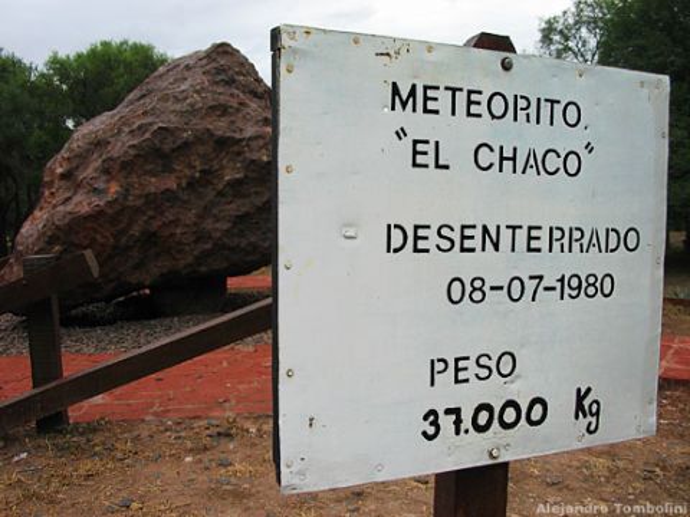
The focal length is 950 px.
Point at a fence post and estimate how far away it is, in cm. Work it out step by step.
Location: (45, 342)
Endpoints: (38, 256), (52, 430)
Span in pixels = sqrt((52 - 38)**2 + (430 - 256)**2) = 175 px
Physical span ~ 72.0 cm
Depth = focal length * physical span / span in pixels = 950 * 72.0 / 175 = 390.9 cm
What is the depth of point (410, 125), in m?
2.34
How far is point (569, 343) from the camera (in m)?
2.46
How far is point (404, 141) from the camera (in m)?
2.34
